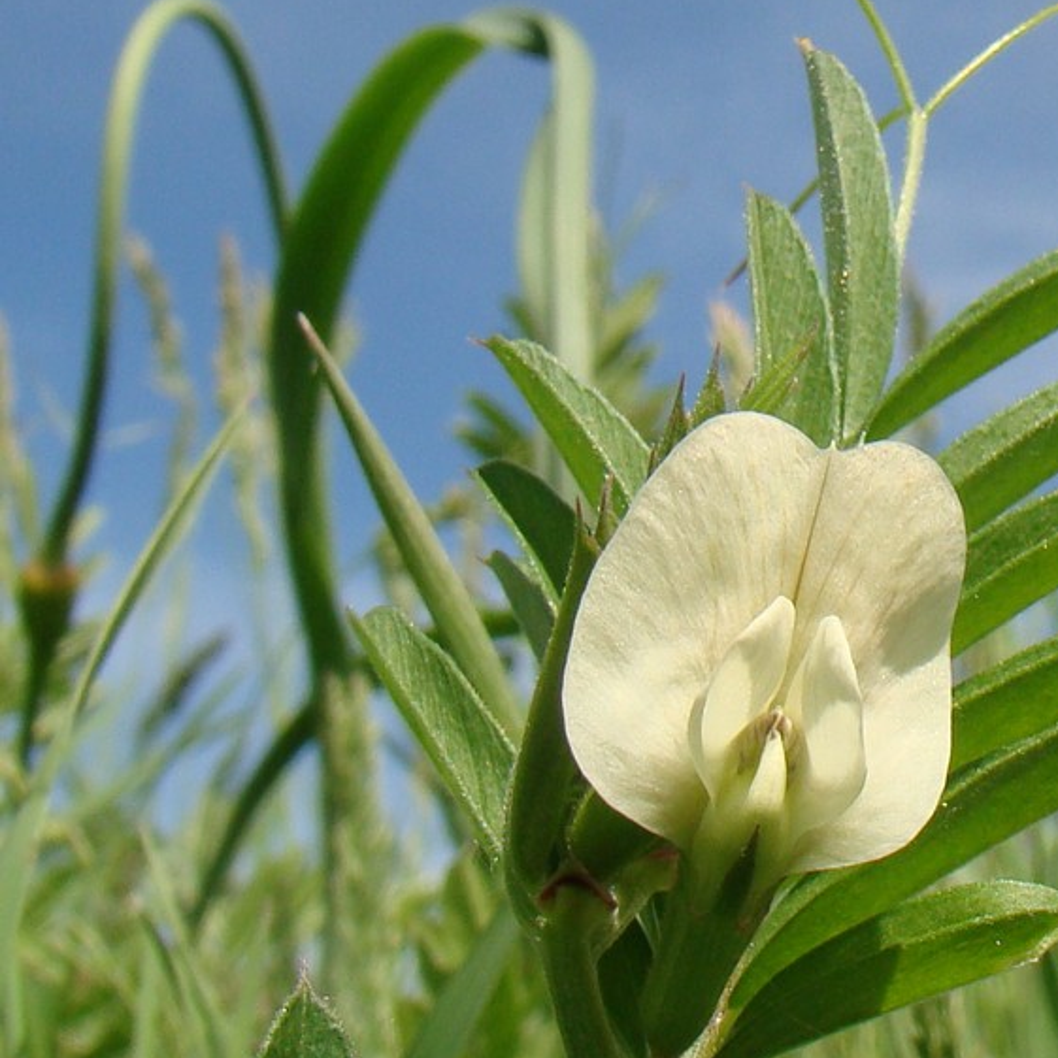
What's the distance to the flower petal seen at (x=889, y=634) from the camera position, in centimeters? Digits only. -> 11.0
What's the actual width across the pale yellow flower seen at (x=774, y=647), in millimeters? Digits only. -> 15
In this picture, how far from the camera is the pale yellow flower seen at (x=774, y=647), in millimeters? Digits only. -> 108
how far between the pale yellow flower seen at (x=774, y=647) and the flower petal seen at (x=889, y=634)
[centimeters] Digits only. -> 0.5
